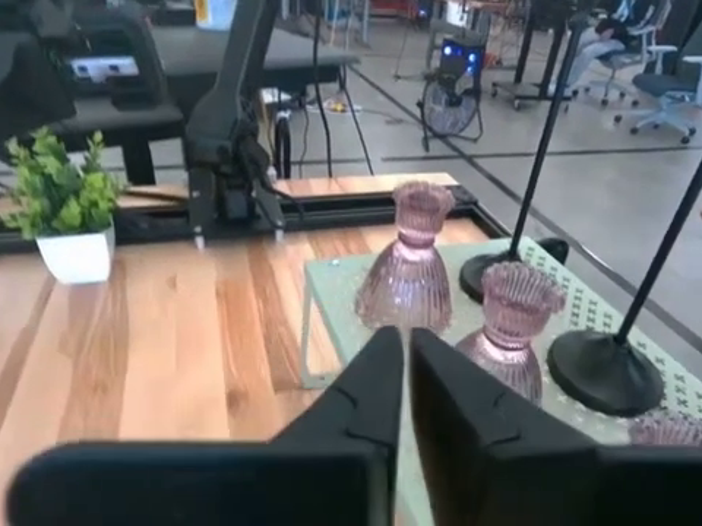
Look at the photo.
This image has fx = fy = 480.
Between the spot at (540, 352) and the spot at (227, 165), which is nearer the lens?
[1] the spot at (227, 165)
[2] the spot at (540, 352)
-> [2] the spot at (540, 352)
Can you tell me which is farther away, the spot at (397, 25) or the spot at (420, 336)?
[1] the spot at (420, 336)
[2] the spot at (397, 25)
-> [2] the spot at (397, 25)
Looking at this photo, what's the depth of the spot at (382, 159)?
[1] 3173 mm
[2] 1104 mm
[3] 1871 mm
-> [1] 3173 mm
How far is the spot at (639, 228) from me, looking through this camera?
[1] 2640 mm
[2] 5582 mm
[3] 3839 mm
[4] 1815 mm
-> [1] 2640 mm
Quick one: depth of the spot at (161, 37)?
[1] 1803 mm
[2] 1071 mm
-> [2] 1071 mm
